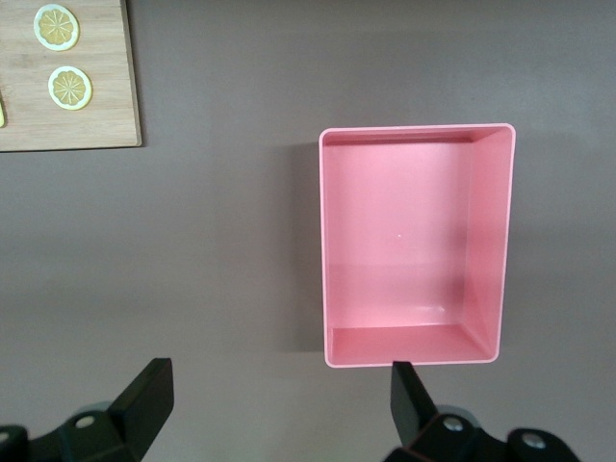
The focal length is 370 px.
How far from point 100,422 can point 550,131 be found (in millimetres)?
638

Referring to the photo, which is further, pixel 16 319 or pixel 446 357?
pixel 16 319

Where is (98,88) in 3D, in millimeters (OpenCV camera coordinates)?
(-301, -205, 524)

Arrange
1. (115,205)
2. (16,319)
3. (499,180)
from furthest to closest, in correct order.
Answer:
(16,319), (115,205), (499,180)

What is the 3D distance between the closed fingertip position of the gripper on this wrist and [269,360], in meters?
0.488

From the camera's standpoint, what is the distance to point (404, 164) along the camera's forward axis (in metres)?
0.555

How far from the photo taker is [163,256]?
58.7 cm

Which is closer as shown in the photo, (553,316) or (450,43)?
(450,43)

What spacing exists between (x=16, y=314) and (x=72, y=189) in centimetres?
23.7

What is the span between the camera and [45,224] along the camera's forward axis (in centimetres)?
57.6

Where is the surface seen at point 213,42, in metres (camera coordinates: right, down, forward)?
(-0.137, -0.269, 0.523)

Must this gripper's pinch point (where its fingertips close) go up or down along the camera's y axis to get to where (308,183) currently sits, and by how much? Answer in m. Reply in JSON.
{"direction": "up", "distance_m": 0.134}

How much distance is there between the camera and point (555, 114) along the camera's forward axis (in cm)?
54.0

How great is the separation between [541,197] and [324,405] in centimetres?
48.7

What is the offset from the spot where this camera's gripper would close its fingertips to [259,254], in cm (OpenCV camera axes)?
(-6.9, -2.5, 42.2)

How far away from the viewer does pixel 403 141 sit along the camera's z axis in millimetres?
547

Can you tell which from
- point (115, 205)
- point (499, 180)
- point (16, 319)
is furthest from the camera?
point (16, 319)

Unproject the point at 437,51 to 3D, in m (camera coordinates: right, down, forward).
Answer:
(0.180, -0.257, 0.524)

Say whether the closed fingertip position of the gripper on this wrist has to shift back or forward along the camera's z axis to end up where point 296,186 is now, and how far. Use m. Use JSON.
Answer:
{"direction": "forward", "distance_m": 0.400}

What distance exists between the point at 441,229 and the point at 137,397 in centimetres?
52.8

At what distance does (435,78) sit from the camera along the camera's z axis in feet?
1.745

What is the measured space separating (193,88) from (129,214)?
0.706ft

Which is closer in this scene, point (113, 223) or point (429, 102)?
point (429, 102)

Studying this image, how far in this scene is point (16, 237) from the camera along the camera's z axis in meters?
0.580

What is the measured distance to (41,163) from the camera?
0.557 m

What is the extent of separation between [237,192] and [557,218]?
496 mm

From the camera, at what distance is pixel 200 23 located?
0.518 metres
